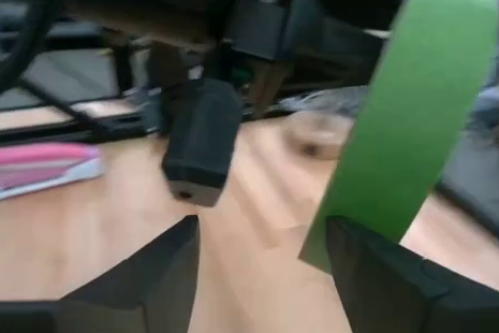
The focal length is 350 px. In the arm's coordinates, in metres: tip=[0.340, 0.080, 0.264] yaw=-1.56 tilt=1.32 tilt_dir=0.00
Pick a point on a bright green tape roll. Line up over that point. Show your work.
Bright green tape roll: pixel (429, 75)
Spot straight below the gripper: below the picture
Gap right in the picture ~ 0.039 m
Gap up in the picture ~ 0.009 m
Picture right, in the arm's axes = (cos(yaw), sin(yaw)) = (cos(-1.56), sin(-1.56)) = (0.011, -1.000)
Picture up, in the arm's axes = (-sin(yaw), cos(yaw)) = (1.000, 0.011)
Move = gap right * picture right + gap up * picture up = 0.039 * (0.011, -1.000) + 0.009 * (1.000, 0.011) = (0.009, -0.039) m
Target = tip + move = (0.340, 0.080) + (0.009, -0.039) = (0.349, 0.041) m
Length of the move = sqrt(0.009**2 + (-0.039)**2) = 0.040 m
Lined up before the move (within 0.02 m)? 0.040 >= 0.02, so no
